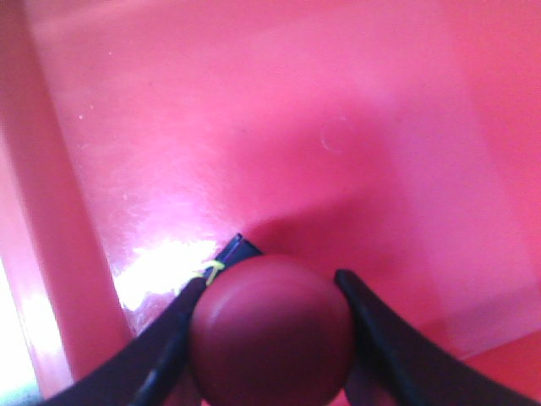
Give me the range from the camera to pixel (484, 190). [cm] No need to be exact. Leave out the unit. 19
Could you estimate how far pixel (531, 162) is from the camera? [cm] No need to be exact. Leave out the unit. 19
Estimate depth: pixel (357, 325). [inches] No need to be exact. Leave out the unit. 4
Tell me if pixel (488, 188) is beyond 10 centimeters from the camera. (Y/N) Y
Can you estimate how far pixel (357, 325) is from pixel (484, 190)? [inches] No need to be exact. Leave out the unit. 5
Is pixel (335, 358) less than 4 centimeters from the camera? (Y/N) N
